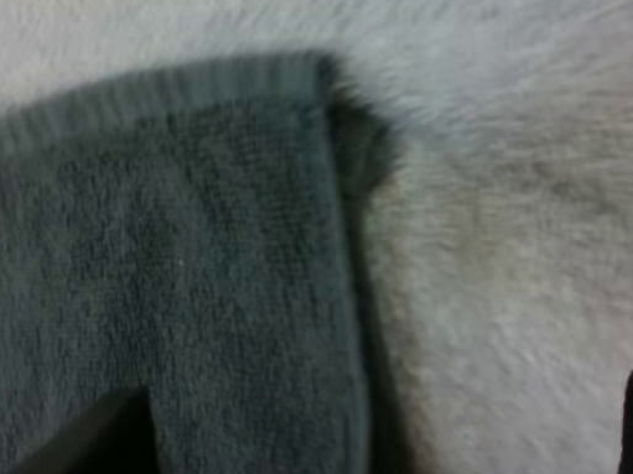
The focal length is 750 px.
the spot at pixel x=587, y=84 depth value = 13.5 centimeters
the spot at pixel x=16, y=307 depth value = 24.5 centimeters
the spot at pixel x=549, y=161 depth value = 14.2 centimeters
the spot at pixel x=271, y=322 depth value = 19.6 centimeters
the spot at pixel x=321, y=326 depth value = 18.7 centimeters
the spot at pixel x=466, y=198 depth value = 15.5 centimeters
